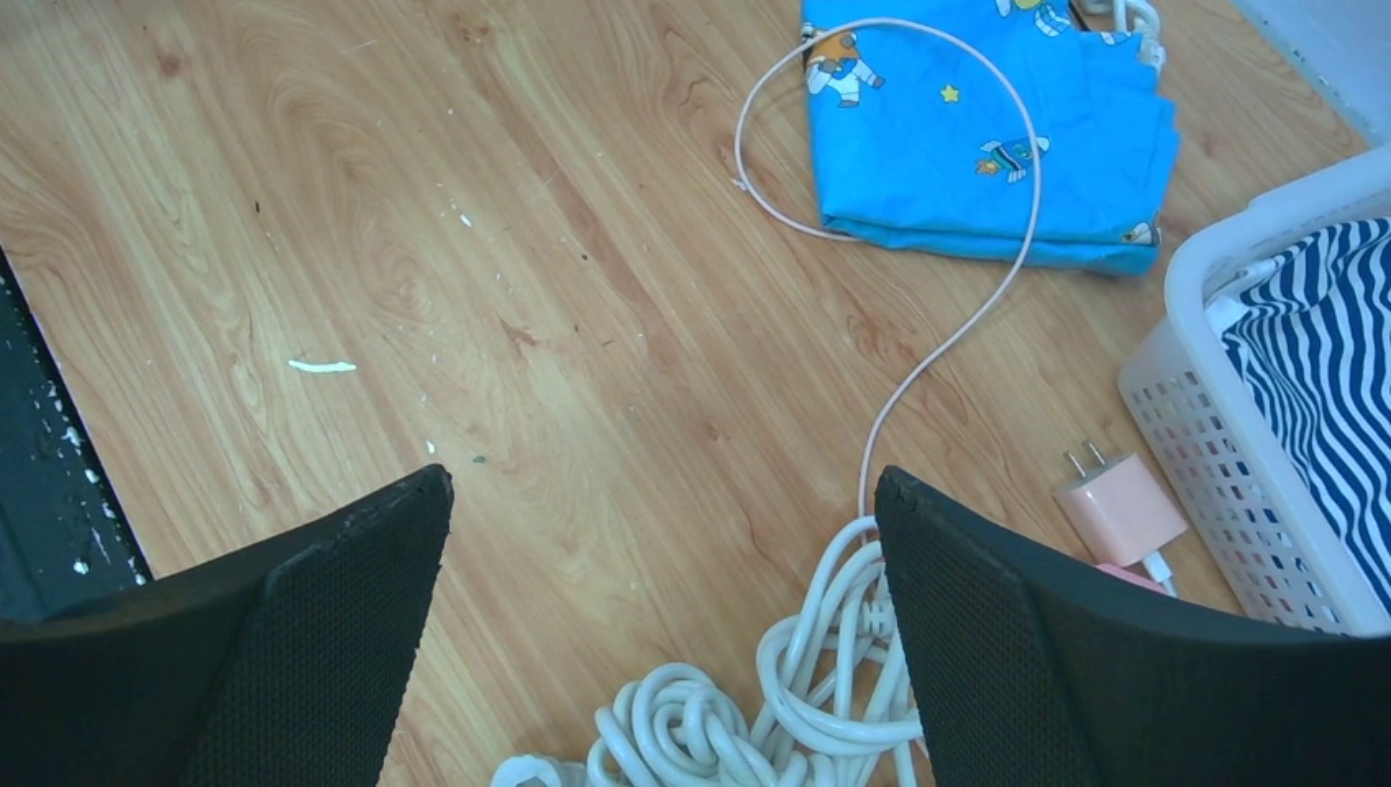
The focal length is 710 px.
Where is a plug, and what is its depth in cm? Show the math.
Position in the image: (1117, 507)
Edges: (1088, 545), (1164, 491)
Apparent span = sqrt((1164 - 1088)^2 + (545 - 491)^2) = 93 px
Real span ≈ 4.4 cm
Depth = focal length * real span / apparent span = 710 * 4.4 / 93 = 33.6 cm
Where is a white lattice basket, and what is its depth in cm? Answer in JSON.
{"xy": [1281, 515], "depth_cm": 26.3}
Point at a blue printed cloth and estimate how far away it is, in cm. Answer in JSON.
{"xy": [919, 138], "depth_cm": 38.3}
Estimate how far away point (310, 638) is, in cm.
9.4
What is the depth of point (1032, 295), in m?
0.39
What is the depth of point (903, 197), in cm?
37.1
